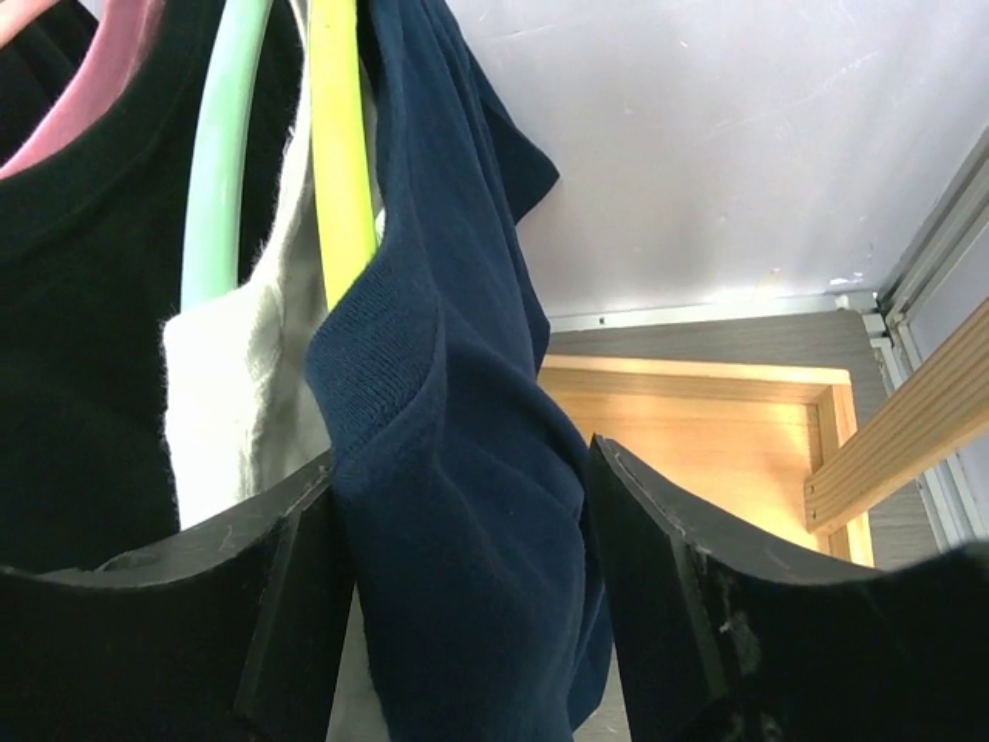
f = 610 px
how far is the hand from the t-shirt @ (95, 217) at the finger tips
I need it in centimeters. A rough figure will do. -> 16 centimeters
